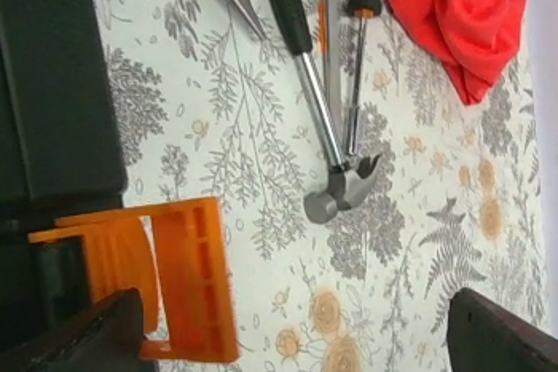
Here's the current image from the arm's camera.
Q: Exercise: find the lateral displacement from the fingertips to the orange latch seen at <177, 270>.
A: That's 2.6 centimetres to the left.
